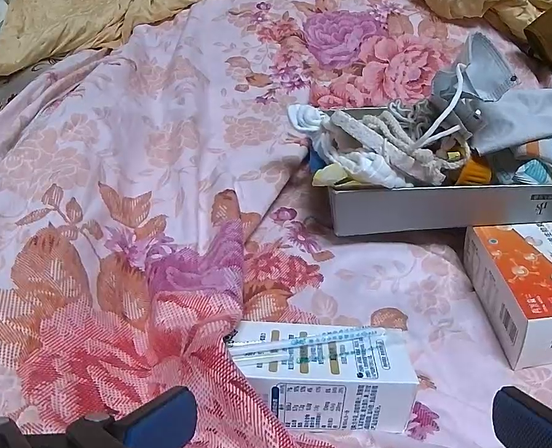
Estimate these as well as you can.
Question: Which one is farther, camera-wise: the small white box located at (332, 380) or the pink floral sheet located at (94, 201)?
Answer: the pink floral sheet

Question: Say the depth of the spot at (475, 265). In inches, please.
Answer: 13.0 inches

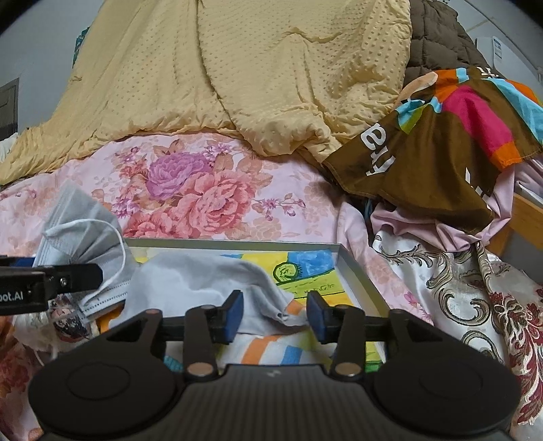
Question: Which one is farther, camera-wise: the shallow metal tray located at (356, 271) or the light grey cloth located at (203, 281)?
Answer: the shallow metal tray

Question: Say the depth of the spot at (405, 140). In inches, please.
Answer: 15.4 inches

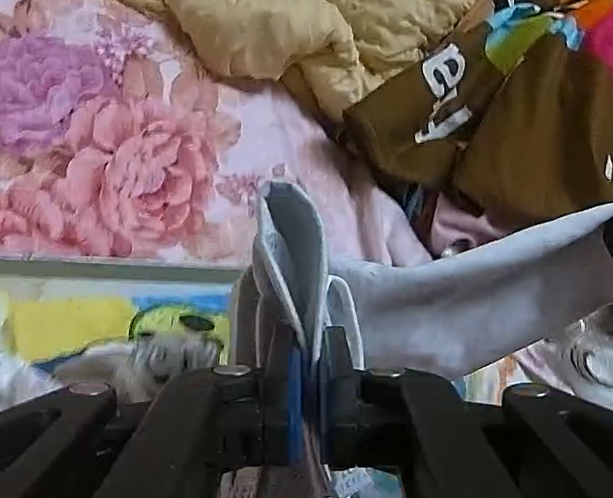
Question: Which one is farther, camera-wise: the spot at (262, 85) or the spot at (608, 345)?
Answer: the spot at (262, 85)

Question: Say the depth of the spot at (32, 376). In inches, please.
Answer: 9.4 inches

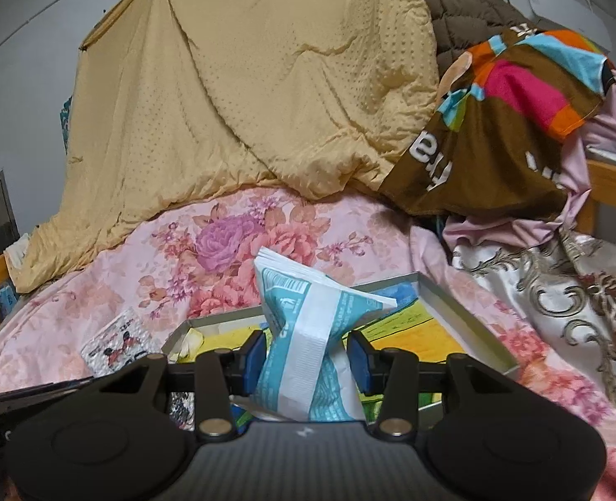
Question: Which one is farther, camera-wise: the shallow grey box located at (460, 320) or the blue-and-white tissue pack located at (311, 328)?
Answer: the shallow grey box

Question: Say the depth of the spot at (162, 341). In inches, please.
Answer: 15.3 inches

